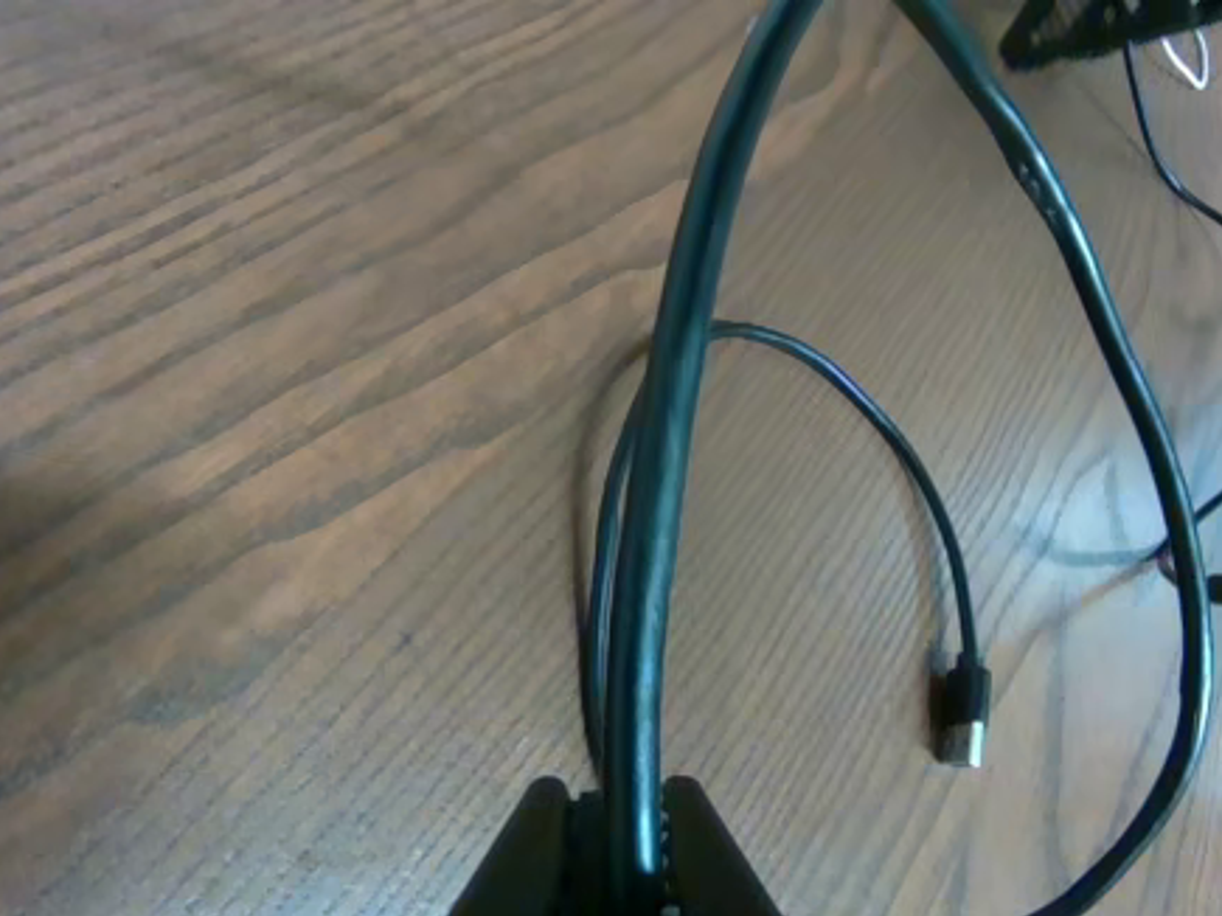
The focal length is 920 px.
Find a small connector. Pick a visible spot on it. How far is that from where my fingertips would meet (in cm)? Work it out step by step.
Where the fingertips would meet: at (607, 829), depth ~ 9.5 cm
Small connector: at (962, 701), depth ~ 27.8 cm
Ahead = object depth - fingertip depth = 27.8 - 9.5 = 18.3 cm
Right of the fingertips ~ 10.6 cm
Down from the fingertips ~ 2.6 cm
Straight-line distance = sqrt(ahead**2 + right**2 + down**2) = sqrt(18.3**2 + 10.6**2 + 2.6**2) = 21.3 cm
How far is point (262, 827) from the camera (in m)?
0.177
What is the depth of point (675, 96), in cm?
31.1
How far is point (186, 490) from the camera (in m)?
0.189
